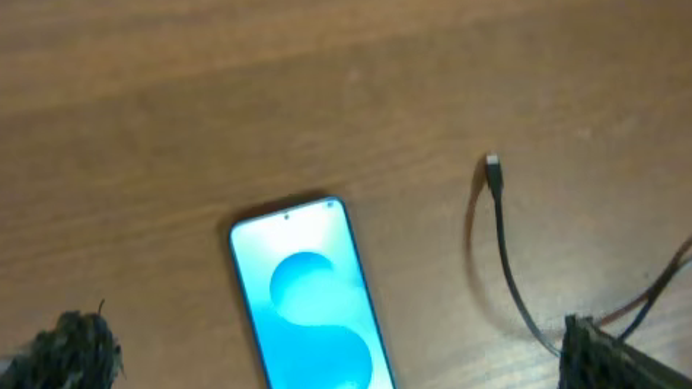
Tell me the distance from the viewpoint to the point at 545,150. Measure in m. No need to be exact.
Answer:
0.35 meters
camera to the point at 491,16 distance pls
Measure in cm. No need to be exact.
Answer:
35 centimeters
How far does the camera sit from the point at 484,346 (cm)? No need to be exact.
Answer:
33 centimeters
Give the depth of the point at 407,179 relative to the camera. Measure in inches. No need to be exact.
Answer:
13 inches
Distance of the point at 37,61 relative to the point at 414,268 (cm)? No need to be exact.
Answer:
27 centimeters
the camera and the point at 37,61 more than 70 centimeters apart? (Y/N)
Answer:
N
